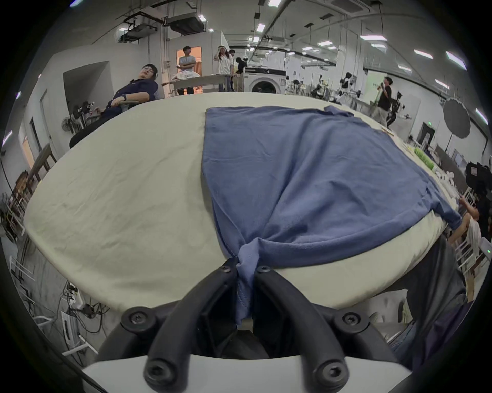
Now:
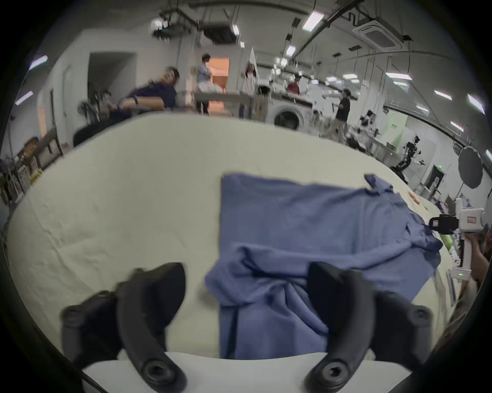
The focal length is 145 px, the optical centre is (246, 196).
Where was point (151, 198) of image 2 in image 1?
[163, 127]
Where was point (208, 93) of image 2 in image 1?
[186, 79]
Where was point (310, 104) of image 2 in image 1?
[284, 72]
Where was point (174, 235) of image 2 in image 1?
[180, 131]
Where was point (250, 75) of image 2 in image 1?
[223, 57]
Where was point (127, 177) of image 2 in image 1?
[142, 127]
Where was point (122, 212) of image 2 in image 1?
[144, 135]
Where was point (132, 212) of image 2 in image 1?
[151, 133]
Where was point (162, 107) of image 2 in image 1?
[148, 99]
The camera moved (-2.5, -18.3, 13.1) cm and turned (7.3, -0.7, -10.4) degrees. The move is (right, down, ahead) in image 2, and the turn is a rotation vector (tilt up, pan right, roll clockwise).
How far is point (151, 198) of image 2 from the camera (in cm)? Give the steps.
In image 1: (163, 127)
Lens distortion: too large to triangulate
Estimated depth ≈ 21.0 cm
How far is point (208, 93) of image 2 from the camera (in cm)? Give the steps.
In image 1: (186, 79)
Lens distortion: too large to triangulate
Estimated depth ≈ 149.9 cm
